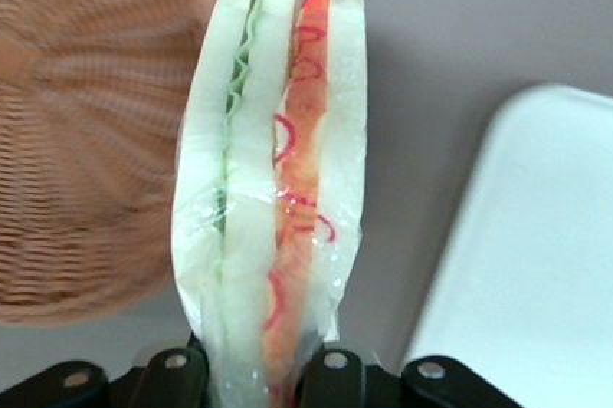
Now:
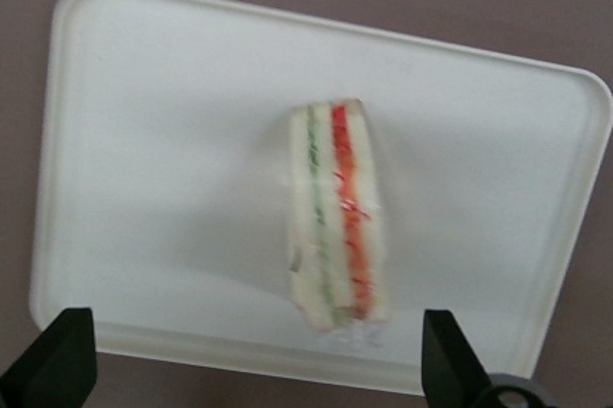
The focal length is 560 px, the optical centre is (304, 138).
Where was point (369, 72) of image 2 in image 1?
out of view
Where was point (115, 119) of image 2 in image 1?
[520, 230]
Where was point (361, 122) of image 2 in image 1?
out of view
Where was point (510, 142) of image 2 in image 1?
out of view
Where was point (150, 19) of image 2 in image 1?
[590, 126]
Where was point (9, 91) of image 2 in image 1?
[404, 189]
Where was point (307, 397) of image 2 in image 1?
out of view
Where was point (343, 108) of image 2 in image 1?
out of view
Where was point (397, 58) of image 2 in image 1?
out of view
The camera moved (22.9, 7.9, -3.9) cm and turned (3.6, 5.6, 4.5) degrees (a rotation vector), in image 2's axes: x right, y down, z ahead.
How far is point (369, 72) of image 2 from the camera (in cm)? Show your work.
In image 1: out of view, so can't triangulate
Depth ≈ 37.6 cm
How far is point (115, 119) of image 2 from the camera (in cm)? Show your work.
In image 1: (520, 230)
Lens distortion: small
Corrected for the turn = (520, 230) rotated by (-3.6, -5.6, -4.5) degrees = (469, 248)
Parallax in x = 469 − 115 = 354 px
Pixels from centre = 469 − 304 = 165 px
Depth = (focal length × move right − pixels from centre × move ahead) ÷ parallax = (560 × 22.9 − 165 × (-3.9)) ÷ 354 = (12824 − (-643.5)) ÷ 354 = 13467.5 ÷ 354 = 38.0 cm
